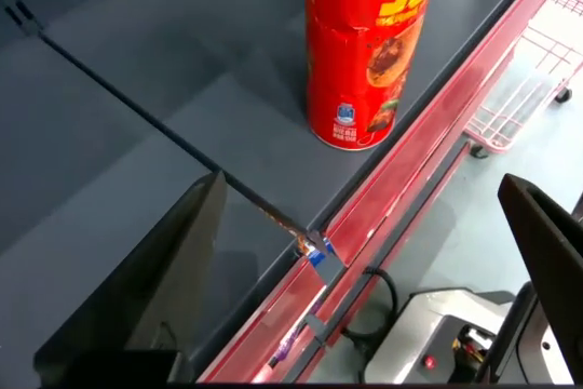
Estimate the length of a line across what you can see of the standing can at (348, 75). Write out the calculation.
Real size ≈ 5.9 cm
Endpoints: (308, 75), (407, 75)
Size in pixels = 407 − 308 = 99 px
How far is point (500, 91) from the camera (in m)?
1.53
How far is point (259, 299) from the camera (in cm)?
20.4
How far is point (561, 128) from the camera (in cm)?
154.6
